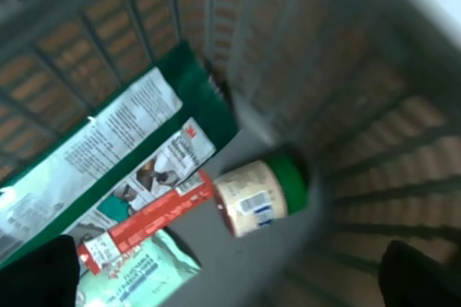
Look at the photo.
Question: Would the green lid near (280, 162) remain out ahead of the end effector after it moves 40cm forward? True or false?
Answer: False

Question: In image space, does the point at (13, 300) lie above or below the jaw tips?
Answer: In the frame, the point at (13, 300) is below the jaw tips.

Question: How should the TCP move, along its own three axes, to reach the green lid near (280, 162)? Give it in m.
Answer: Go 0.051m right, 0.119m down and 0.253m forward.

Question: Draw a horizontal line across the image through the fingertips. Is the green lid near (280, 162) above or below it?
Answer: In the image, the green lid near (280, 162) is above the fingertips.

